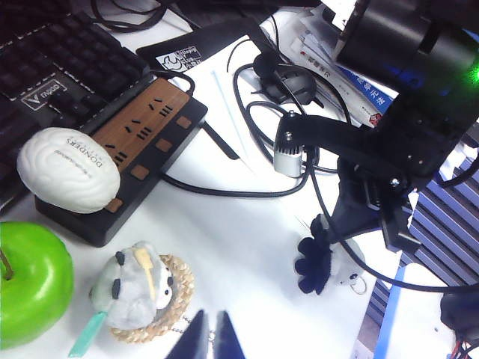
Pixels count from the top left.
With the gripper as reference, the power strip @ x=148, y=134 sits to the left.
Depth-wise, along the approach, the power strip @ x=148, y=134 lies in front of the fingers by 263 mm.
